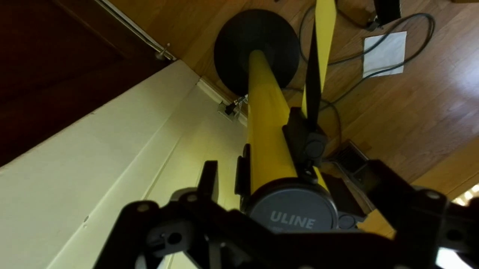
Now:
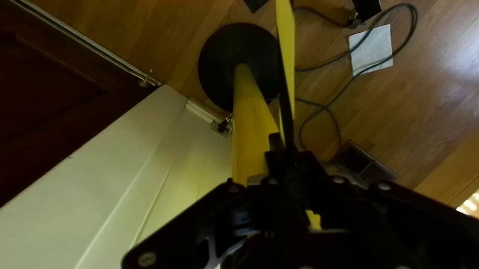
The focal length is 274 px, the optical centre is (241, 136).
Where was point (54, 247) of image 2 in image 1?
[77, 190]
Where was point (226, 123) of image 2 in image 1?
[234, 106]
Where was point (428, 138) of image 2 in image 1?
[424, 148]
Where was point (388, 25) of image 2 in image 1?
[405, 32]
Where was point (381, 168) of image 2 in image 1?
hidden
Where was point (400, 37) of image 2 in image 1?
[415, 46]
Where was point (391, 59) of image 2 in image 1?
[402, 67]
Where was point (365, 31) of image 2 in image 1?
[381, 35]
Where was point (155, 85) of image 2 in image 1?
[170, 59]
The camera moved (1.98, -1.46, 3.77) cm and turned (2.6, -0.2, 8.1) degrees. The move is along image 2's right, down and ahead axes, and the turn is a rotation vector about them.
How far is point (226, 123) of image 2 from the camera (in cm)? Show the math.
In image 1: (234, 106)
Lens distortion: small
Without the rotation = (234, 106) rotated by (-2.6, 0.2, -8.1) degrees = (232, 120)
Disparity in x = 232 - 226 = 6 px, too small to triangulate
Estimated depth ≈ 111.9 cm
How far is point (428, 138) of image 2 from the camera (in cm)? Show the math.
In image 1: (424, 148)
Lens distortion: small
Without the rotation = (424, 148) rotated by (-2.6, 0.2, -8.1) degrees = (426, 134)
Disparity in y = 134 - 138 = -4 px, too small to triangulate
Estimated depth ≈ 122.9 cm
